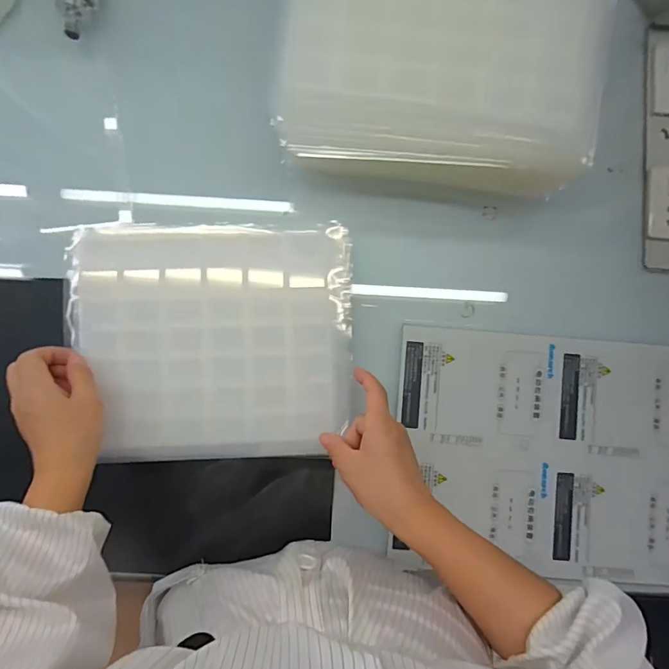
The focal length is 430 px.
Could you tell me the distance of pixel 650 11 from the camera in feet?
1.71

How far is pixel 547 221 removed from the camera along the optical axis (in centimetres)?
56.2

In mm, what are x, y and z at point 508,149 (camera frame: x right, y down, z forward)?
(162, -172, 399)

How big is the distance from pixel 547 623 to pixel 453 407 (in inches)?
8.81

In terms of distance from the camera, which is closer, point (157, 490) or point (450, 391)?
point (450, 391)

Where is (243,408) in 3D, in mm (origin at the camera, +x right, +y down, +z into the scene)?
(-92, 75, 434)

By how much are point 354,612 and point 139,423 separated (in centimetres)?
26.3

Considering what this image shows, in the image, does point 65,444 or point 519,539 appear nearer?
point 65,444

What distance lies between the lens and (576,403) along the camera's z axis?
0.49 meters

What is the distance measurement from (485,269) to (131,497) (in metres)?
0.57

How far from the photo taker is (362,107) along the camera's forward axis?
39.4 centimetres

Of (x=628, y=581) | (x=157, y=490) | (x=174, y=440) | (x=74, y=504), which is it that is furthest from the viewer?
(x=157, y=490)

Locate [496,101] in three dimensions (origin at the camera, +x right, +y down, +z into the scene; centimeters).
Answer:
(14.5, -20.9, 38.5)

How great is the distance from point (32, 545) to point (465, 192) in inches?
21.65

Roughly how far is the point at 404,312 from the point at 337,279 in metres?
0.09

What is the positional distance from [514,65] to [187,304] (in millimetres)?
378

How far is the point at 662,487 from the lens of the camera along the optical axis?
0.49 metres

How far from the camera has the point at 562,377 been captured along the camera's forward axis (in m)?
0.49

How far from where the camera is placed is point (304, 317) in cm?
44.4

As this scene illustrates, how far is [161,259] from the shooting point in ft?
1.46

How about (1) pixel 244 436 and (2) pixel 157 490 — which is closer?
(1) pixel 244 436

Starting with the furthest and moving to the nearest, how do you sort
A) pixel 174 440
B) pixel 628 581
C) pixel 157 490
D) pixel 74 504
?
pixel 157 490, pixel 628 581, pixel 174 440, pixel 74 504

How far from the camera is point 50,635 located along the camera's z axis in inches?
11.67
